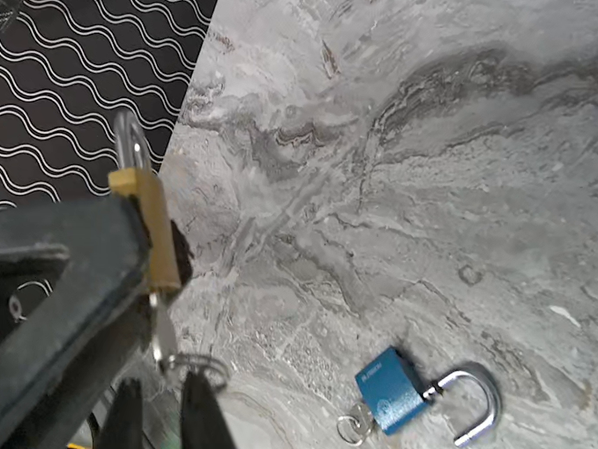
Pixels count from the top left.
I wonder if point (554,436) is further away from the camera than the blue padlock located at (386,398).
no
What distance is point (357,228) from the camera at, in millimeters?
413 millimeters
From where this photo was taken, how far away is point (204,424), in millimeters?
82 millimeters
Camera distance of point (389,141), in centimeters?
41 centimeters
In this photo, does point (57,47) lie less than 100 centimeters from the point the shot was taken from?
yes
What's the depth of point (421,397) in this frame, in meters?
0.34 meters
